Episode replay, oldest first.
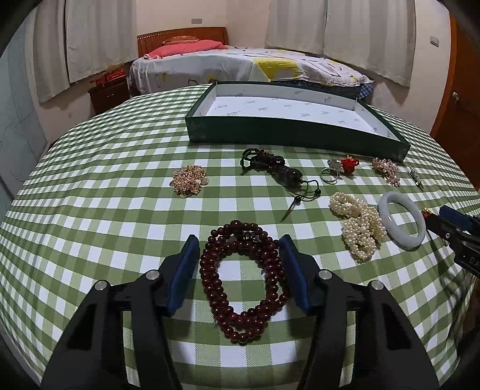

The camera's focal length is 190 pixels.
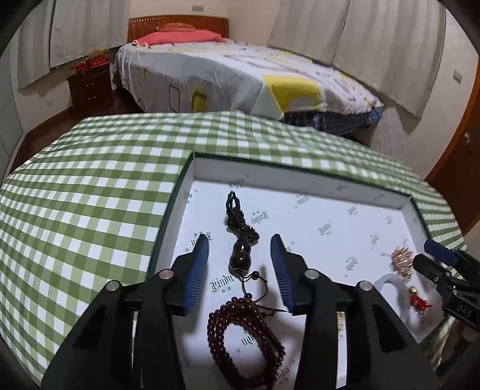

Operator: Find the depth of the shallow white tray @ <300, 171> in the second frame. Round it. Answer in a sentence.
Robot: The camera is separated from the shallow white tray @ <300, 171> in the second frame by 19cm.
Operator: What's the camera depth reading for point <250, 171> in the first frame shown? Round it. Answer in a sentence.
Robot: In camera coordinates, point <250, 171> in the first frame shown has a depth of 18cm.
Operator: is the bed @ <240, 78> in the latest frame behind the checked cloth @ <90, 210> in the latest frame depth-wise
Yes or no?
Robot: yes
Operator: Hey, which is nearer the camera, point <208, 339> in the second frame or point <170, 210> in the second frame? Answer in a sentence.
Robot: Of point <208, 339> in the second frame and point <170, 210> in the second frame, the one in front from the camera's view is point <208, 339> in the second frame.
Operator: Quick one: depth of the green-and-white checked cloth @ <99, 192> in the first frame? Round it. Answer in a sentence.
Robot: As far as I can tell, the green-and-white checked cloth @ <99, 192> in the first frame is 16cm from the camera.
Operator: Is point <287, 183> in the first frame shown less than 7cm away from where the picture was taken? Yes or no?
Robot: no
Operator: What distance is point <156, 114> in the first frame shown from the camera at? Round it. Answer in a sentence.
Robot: The camera's distance to point <156, 114> in the first frame shown comes out to 31cm.
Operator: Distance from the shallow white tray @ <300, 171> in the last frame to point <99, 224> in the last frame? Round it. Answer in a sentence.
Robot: The straight-line distance between point <99, 224> in the last frame and the shallow white tray @ <300, 171> in the last frame is 22cm.
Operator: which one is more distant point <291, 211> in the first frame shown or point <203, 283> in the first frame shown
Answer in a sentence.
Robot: Between point <291, 211> in the first frame shown and point <203, 283> in the first frame shown, the object deeper in the scene is point <291, 211> in the first frame shown.
